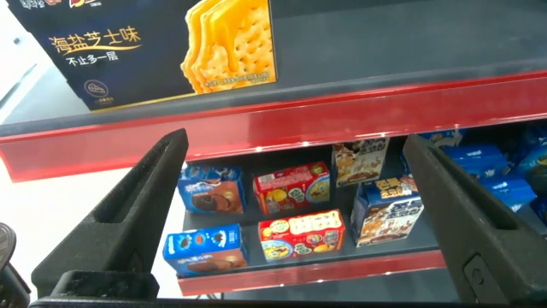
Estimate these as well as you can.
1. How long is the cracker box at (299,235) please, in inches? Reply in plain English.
It's about 6 inches long.
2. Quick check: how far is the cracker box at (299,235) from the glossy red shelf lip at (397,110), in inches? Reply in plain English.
~12 inches
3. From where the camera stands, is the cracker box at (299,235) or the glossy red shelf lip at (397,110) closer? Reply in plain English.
The glossy red shelf lip is the nearer one.
